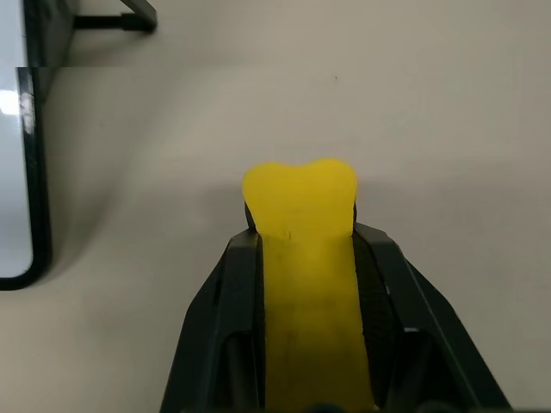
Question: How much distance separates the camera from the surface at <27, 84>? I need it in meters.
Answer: 0.108 m

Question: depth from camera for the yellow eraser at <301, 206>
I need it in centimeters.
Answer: 9.7 cm

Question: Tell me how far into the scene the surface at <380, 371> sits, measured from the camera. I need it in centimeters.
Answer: 7.0 cm

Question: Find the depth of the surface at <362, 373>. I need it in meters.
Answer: 0.076 m

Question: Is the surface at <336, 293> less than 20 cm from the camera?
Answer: yep

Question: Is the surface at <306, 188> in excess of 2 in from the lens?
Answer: yep

